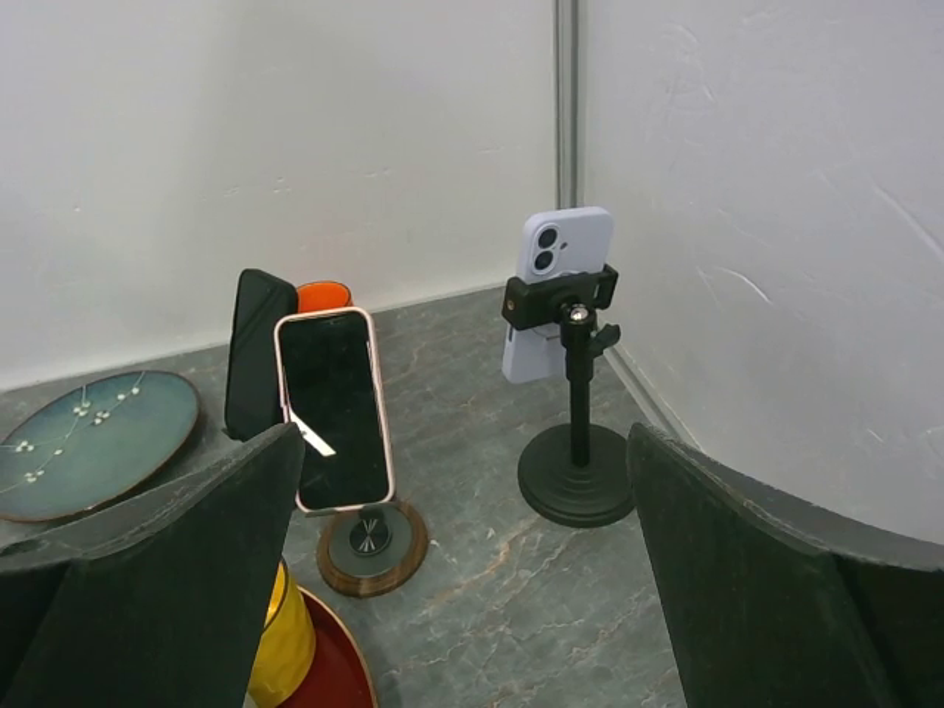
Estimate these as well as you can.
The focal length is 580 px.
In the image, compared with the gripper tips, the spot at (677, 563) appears lower.
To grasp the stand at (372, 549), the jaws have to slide left.
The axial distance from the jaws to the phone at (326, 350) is 201 mm.
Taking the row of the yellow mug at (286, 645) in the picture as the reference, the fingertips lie above it.
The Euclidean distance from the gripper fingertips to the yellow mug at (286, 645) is 297 mm.
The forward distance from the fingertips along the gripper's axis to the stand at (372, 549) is 105 mm.
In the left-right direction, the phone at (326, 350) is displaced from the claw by 103 mm left.
